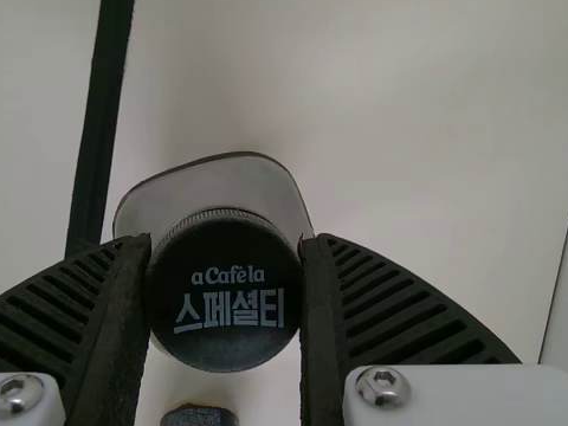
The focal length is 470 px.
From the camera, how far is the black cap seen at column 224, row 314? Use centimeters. 10.8 cm
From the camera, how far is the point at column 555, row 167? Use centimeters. 31.3 cm
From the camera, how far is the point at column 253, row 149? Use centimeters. 28.2 cm
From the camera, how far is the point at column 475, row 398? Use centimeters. 6.3 cm
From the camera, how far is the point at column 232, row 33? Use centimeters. 27.4 cm
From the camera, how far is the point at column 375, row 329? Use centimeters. 8.4 cm
